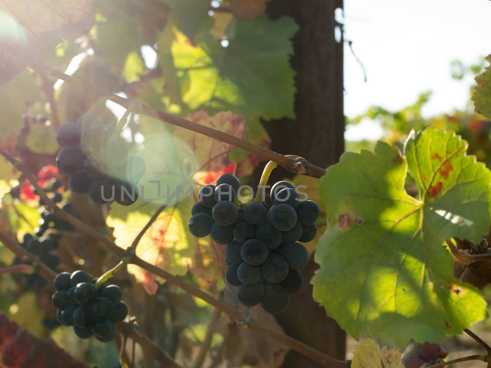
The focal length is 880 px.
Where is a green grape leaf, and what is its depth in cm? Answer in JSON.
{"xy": [402, 238], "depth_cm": 56.3}
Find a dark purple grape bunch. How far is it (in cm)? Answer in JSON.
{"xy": [258, 239], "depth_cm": 59.3}
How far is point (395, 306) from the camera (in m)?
0.559
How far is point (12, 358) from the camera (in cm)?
47.9
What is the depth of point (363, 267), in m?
0.567
